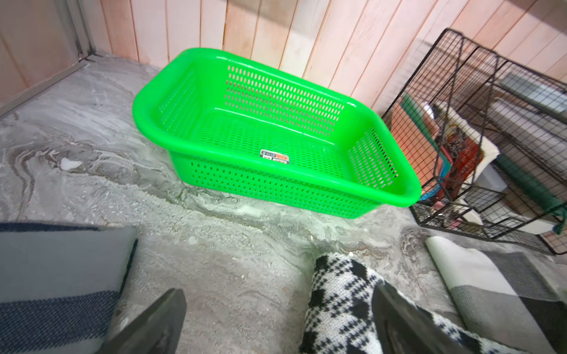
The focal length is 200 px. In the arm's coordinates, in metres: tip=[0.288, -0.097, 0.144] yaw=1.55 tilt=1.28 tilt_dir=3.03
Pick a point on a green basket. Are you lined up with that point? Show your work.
Green basket: at (221, 108)
Spot straight below the gripper: (236, 342)
Error right in the picture ≈ -0.087 m
Error up in the picture ≈ 0.347 m
Picture right, in the arm's axes = (cos(yaw), sin(yaw)) = (cos(1.55), sin(1.55)) = (0.021, 1.000)
Picture up, in the arm's axes = (-sin(yaw), cos(yaw)) = (-1.000, 0.021)
Move = error right × picture right + error up × picture up = -0.087 × (0.021, 1.000) + 0.347 × (-1.000, 0.021) = (-0.349, -0.080) m
Target = tip + move = (0.288, -0.097) + (-0.349, -0.080) = (-0.061, -0.177) m
Length of the move = √((-0.349)² + (-0.080)²) = 0.358 m
Lined up (within 0.02 m)? 0.358 ≥ 0.02, so no
